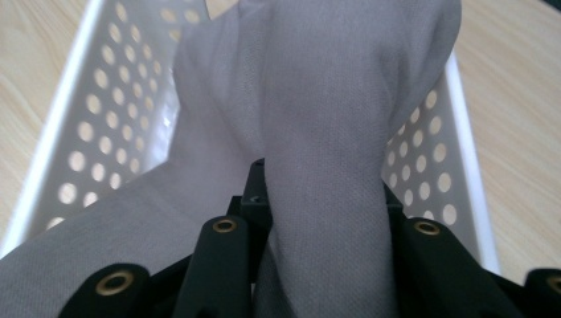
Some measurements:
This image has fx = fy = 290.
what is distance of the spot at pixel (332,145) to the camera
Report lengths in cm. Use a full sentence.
The estimated depth of the spot at pixel (332,145) from the camera is 7 cm.
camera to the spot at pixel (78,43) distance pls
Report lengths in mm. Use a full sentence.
The spot at pixel (78,43) appears at a camera distance of 126 mm.
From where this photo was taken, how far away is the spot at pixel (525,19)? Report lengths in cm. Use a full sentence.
The range from the camera to the spot at pixel (525,19) is 24 cm.
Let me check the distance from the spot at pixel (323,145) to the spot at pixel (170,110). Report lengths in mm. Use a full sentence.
A string stretched from the spot at pixel (323,145) to the spot at pixel (170,110) would measure 156 mm.
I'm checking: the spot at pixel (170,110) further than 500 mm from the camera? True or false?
false
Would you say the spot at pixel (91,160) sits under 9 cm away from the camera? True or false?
false
